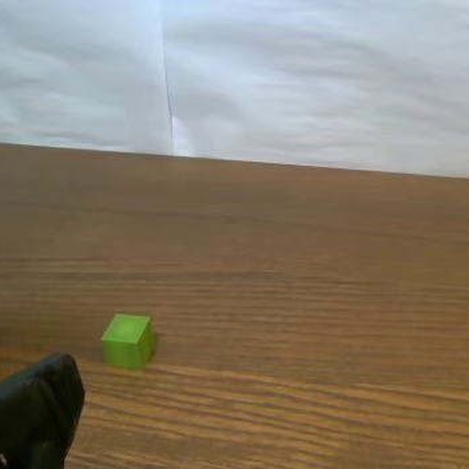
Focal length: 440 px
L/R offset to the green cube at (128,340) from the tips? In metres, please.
Left: 0.12 m.
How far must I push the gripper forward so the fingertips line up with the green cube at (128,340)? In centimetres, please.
16 cm.
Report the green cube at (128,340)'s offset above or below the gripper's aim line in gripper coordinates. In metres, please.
Down: 0.13 m.
